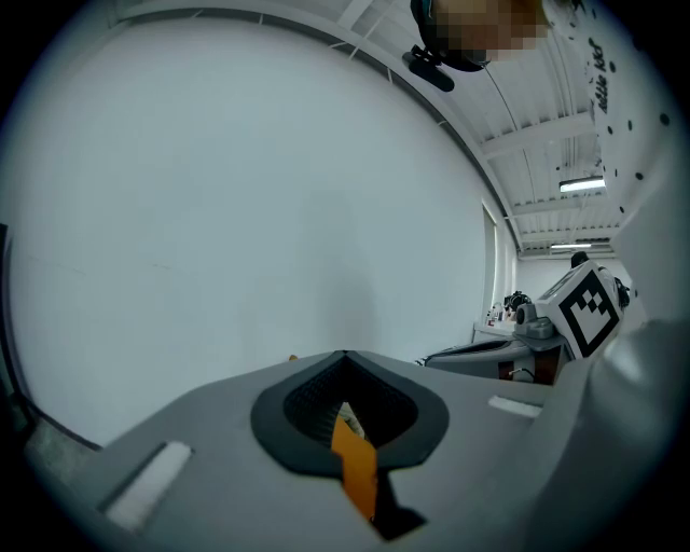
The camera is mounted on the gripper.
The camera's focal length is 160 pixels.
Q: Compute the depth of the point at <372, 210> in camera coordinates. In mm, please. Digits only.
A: 676
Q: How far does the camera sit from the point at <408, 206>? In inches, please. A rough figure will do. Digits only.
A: 31
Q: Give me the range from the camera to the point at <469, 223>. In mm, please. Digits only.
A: 1247
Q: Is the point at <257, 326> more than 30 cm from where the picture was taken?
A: yes
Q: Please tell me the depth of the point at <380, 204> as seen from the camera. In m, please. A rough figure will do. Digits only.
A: 0.70
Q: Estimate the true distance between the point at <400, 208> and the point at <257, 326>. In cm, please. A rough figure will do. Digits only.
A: 81
